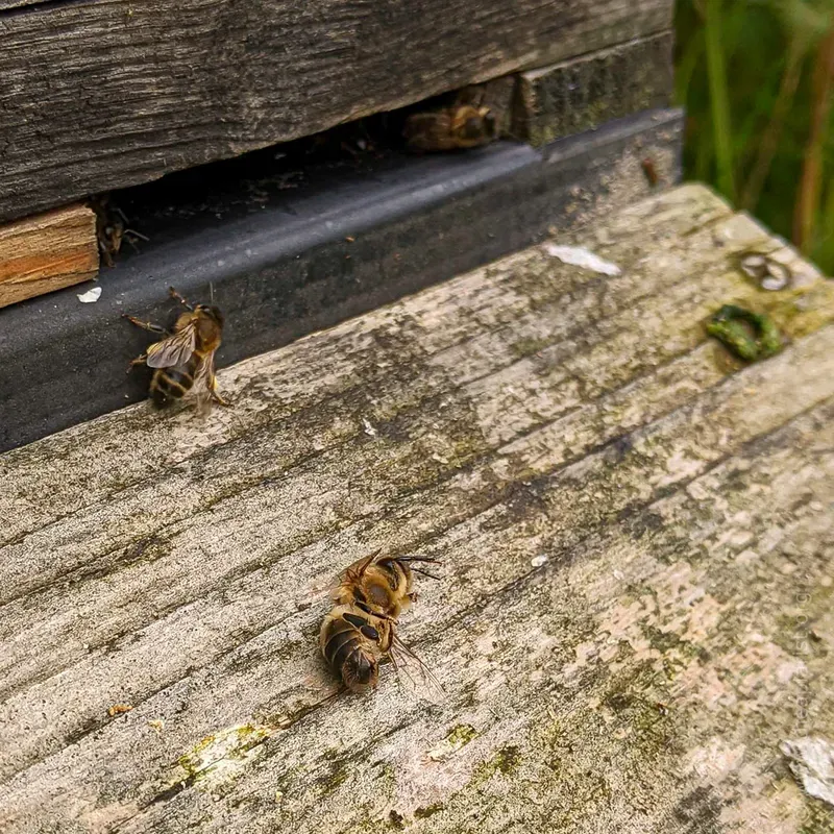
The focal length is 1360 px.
Input: how wide would u say the bee in hive entrance located at (452,124) is
Output: Approximately 0.2 inches
Input: How far into the scene is the debris on wood located at (582,259), counting from the camera?
Output: Approximately 6.8 inches
Input: what length is the debris on wood located at (582,259)
Output: Approximately 0.4 inches
Input: What's the real length of the bee in hive entrance located at (452,124), longest dimension?
Output: Approximately 0.5 inches
Input: Identify the one closer to the camera: the bee in hive entrance located at (452,124) or the honey bee located at (375,626).
Output: The honey bee
